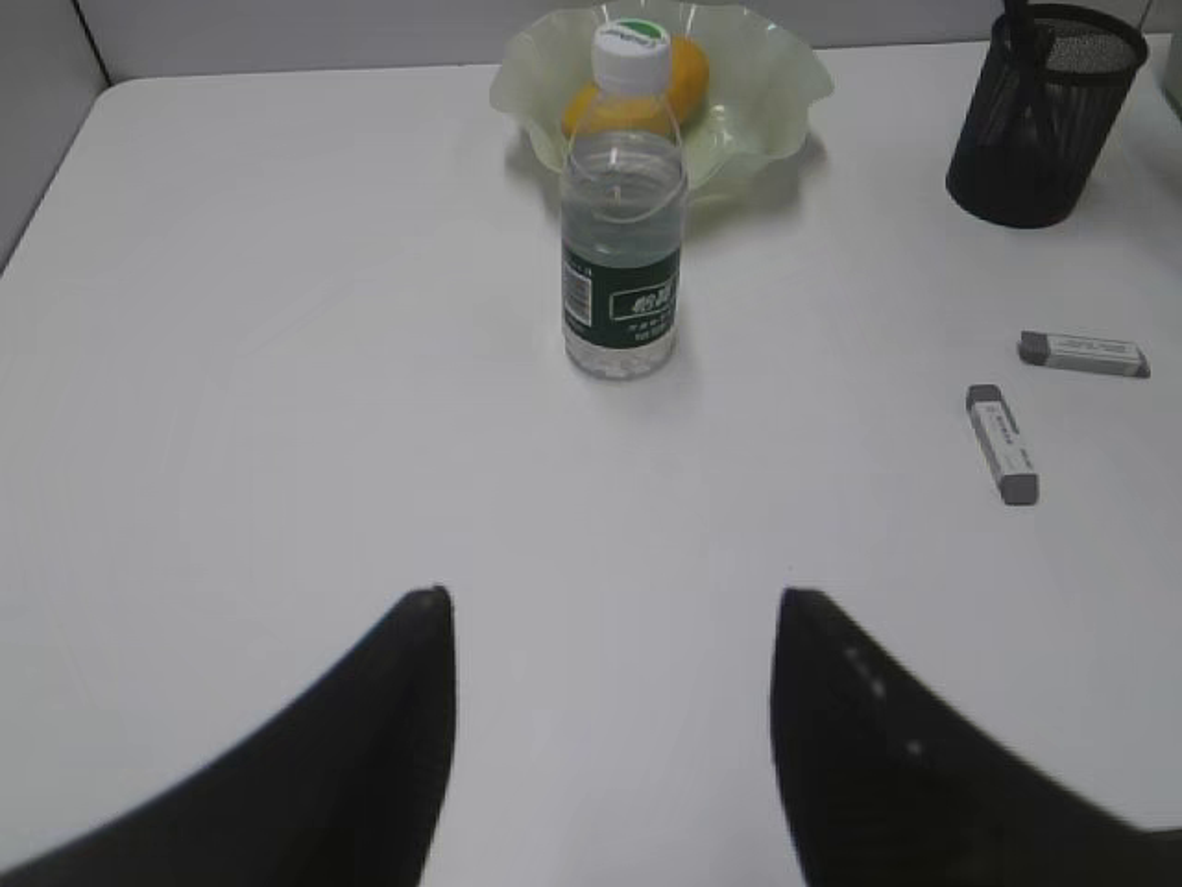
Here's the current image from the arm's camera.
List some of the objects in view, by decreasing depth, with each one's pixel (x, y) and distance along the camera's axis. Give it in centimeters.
- pale green bowl: [765, 80]; 60.5 cm
- orange fruit: [689, 72]; 59.0 cm
- black mesh pen holder: [1042, 111]; 50.0 cm
- small gray rectangular stick: [1096, 355]; 47.2 cm
- small gray rectangular stick: [1014, 473]; 42.3 cm
- clear plastic water bottle: [625, 176]; 39.6 cm

